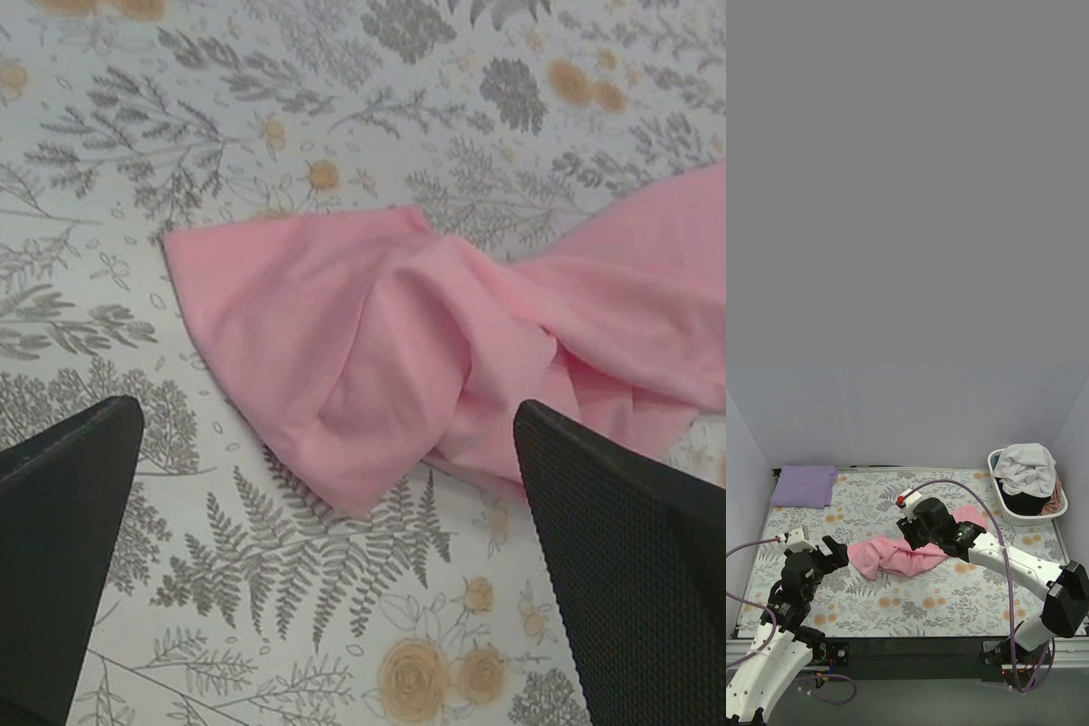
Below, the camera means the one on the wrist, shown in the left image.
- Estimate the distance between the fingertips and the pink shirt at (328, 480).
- 6.6 inches
